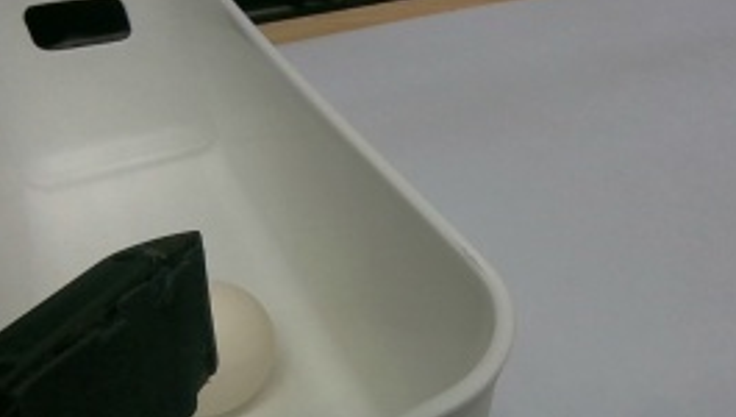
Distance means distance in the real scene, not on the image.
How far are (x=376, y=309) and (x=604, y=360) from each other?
0.096 metres

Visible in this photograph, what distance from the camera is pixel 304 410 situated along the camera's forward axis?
7.70 inches

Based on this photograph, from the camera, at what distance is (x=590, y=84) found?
14.76 inches

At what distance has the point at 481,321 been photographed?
0.103m

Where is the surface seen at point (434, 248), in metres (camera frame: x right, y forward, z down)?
(0.013, 0.115, 0.008)

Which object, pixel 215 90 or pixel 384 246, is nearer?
pixel 384 246

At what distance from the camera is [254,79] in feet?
0.679

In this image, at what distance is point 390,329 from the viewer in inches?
6.00

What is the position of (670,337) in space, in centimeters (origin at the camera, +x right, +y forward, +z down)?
(11.2, 20.8, 4.8)

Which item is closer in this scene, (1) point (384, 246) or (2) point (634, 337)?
(1) point (384, 246)

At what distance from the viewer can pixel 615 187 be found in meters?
0.285

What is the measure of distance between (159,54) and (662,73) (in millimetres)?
306

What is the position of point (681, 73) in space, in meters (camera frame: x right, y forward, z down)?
(0.211, 0.384, -0.091)

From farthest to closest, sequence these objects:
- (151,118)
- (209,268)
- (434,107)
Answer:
1. (434,107)
2. (151,118)
3. (209,268)

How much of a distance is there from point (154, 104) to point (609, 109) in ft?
0.826

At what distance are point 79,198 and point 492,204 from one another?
0.189 meters

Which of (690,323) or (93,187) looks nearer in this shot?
(690,323)

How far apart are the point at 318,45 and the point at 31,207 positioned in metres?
0.222

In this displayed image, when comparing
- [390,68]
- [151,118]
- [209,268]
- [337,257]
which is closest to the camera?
[337,257]

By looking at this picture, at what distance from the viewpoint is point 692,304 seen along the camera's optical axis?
220 mm

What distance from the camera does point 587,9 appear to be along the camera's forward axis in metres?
0.487

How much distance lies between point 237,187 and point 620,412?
191 mm

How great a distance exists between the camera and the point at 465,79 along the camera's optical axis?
38.9 centimetres
